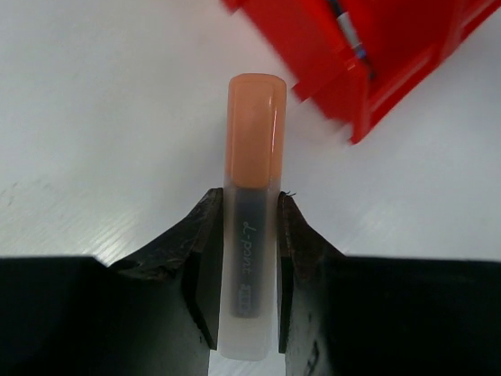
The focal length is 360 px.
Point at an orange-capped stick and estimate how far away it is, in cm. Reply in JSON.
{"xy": [257, 101], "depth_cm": 13.7}
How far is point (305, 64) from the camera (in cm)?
25.7
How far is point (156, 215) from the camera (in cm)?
23.9
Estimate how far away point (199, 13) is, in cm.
27.1
